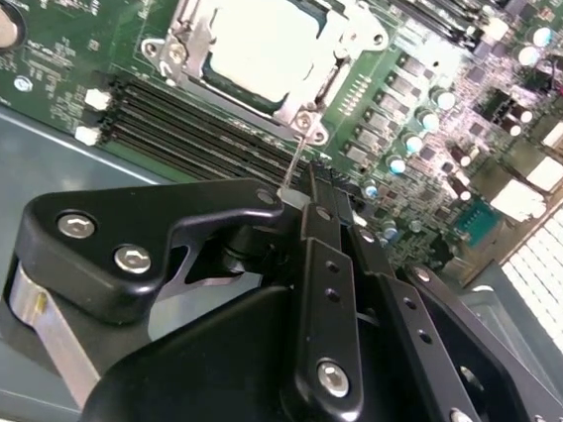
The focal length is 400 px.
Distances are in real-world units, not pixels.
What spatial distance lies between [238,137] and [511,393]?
0.169 meters

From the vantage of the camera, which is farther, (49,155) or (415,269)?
(49,155)

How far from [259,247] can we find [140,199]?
0.035 metres

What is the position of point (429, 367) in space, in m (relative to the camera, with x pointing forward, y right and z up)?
(0.073, 0.028, -0.030)

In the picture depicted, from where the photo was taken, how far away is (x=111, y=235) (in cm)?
7.5

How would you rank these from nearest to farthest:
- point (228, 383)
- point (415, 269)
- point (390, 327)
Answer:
point (228, 383), point (390, 327), point (415, 269)

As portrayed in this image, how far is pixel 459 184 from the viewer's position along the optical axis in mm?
221

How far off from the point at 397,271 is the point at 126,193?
78 millimetres

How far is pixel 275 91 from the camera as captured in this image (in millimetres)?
193

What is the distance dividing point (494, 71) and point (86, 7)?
0.198 metres

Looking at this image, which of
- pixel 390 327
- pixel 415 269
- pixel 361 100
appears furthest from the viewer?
pixel 361 100

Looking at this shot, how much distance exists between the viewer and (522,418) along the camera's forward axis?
76 millimetres

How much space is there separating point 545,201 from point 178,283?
191mm

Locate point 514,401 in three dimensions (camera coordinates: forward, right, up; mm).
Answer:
(80, 49, -40)

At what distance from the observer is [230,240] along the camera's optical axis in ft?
0.350

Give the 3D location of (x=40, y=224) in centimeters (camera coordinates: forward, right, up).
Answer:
(7.0, -4.3, -0.2)

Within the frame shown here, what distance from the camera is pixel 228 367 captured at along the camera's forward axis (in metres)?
0.065

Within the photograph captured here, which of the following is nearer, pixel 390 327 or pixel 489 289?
pixel 390 327

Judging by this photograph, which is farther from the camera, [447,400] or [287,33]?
[287,33]

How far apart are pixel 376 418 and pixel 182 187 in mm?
67

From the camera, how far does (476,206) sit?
0.229 meters

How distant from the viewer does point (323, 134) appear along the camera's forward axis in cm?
21.1

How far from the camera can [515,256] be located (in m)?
0.204
